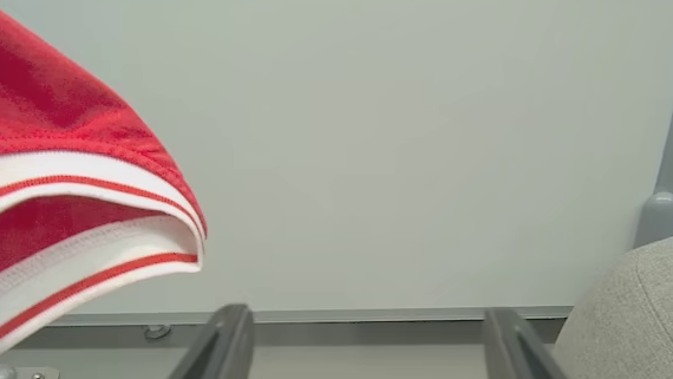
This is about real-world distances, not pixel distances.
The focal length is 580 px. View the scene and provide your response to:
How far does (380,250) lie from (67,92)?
1.756 feet

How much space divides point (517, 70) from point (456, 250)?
21.8 centimetres

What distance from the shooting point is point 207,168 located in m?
0.68

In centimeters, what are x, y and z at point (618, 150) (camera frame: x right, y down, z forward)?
(30.1, -4.1, 62.3)

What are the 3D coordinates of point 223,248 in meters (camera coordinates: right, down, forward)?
(-0.140, 0.074, 0.723)

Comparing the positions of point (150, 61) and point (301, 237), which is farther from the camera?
point (301, 237)

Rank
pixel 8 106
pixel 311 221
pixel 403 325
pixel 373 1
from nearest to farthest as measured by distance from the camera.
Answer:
pixel 8 106
pixel 373 1
pixel 311 221
pixel 403 325

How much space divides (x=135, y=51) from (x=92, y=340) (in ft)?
1.53

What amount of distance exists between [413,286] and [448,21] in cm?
31.3

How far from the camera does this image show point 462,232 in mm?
682

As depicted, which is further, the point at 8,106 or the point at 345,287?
the point at 345,287

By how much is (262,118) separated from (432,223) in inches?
8.96

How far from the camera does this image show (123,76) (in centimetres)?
63.6

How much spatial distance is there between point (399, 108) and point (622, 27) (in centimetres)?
22.6

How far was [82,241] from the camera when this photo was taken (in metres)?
0.20

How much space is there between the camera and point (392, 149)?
0.65m

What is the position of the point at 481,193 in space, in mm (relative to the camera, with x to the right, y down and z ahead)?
(164, 5, 659)

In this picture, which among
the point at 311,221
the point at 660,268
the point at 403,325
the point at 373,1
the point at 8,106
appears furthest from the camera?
the point at 403,325

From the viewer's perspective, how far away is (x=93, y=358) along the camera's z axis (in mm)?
824

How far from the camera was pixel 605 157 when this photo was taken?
628 millimetres

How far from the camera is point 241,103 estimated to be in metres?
0.64

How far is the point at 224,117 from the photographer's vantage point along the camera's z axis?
647mm

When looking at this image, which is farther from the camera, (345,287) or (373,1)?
(345,287)
